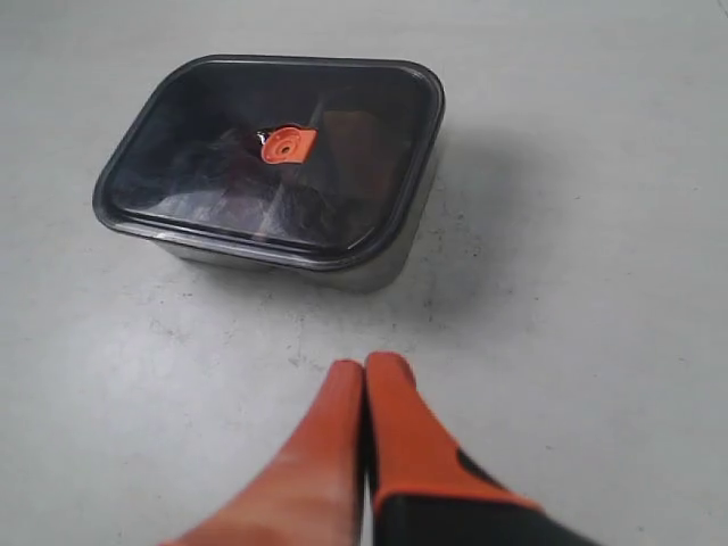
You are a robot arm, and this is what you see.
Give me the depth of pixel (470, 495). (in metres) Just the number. 0.069
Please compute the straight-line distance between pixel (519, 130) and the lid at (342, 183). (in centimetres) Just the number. 14.6
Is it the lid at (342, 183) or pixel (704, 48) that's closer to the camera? lid at (342, 183)
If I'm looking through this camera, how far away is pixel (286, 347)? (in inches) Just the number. 13.9
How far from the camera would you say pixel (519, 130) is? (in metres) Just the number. 0.388
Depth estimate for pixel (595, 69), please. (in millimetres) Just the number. 396
